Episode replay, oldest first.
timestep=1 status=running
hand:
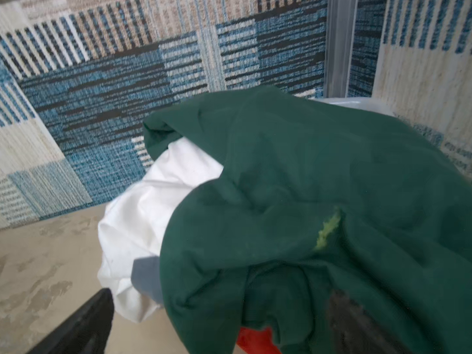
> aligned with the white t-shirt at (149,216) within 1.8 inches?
no
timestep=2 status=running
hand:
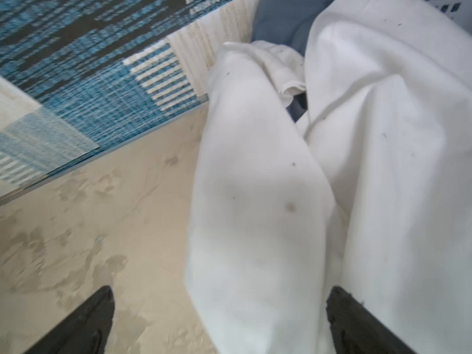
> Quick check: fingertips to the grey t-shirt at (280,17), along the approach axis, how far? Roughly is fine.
8 inches
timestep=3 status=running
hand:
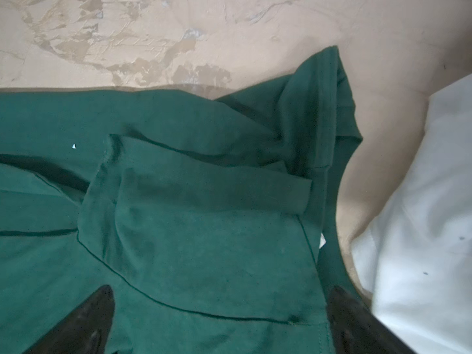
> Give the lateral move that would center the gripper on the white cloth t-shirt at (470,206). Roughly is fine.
6 inches to the right
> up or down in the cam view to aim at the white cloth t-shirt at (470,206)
up
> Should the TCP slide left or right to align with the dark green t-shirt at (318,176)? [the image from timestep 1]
right
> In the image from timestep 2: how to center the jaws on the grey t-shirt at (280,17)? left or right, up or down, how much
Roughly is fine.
3 inches to the right, then 5 inches up
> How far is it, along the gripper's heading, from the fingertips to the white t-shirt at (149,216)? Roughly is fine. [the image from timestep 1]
3 inches
